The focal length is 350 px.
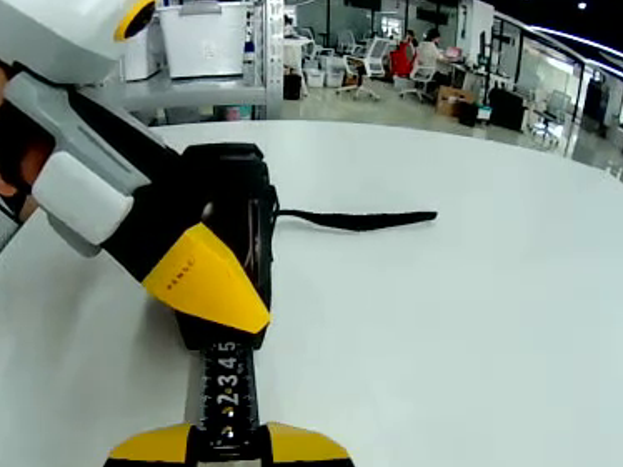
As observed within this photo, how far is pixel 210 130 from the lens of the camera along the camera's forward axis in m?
0.461

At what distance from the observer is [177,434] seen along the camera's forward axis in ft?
0.272

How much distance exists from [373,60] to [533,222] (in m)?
4.566

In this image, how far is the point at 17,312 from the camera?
157 millimetres

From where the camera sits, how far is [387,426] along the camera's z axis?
14.0 cm

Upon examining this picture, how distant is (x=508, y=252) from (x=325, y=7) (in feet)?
19.630

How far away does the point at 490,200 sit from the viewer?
0.361 metres

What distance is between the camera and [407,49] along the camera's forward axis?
4.261m

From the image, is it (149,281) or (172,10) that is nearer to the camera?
(149,281)

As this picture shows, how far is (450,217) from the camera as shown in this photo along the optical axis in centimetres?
31.2

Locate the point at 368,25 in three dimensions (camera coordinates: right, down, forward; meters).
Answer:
(1.125, -3.405, 5.099)

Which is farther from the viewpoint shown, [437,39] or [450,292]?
[437,39]

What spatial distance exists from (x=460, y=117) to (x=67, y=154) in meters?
4.622

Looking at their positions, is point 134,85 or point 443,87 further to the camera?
point 443,87

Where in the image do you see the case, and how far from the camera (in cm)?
(232,237), 14.2 cm

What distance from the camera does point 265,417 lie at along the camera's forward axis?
0.452 feet

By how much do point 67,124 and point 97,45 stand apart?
0.118 feet

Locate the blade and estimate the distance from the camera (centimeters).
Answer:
(229, 389), 12.4 centimeters

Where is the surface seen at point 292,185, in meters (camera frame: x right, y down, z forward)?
(-0.017, -0.044, 0.328)
